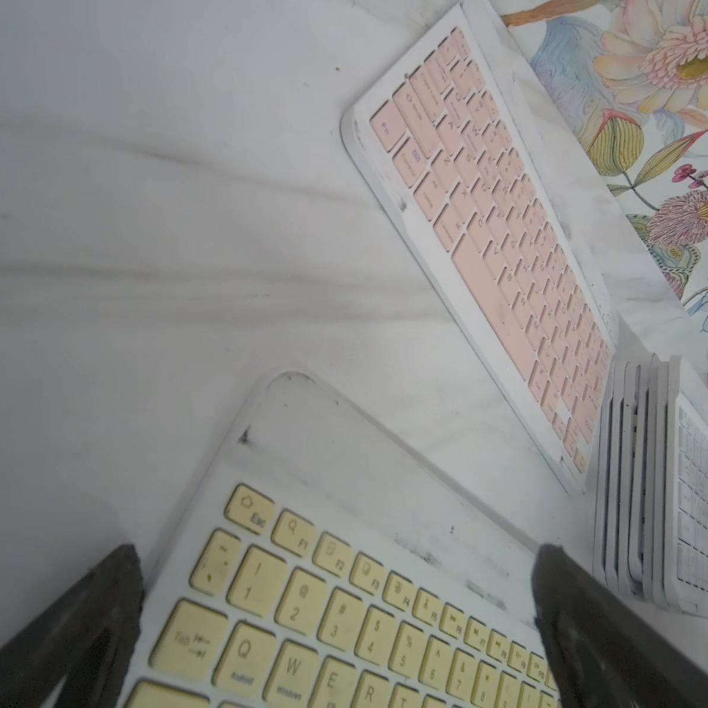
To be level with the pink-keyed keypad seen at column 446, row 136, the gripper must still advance 153 millimeters.
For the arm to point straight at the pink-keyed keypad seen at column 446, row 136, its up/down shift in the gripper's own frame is 86 millimeters up.
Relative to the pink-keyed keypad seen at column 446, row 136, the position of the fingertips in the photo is lower.
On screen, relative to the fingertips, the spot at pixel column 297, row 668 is lower.
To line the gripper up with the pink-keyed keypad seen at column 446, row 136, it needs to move 51 millimeters to the right.
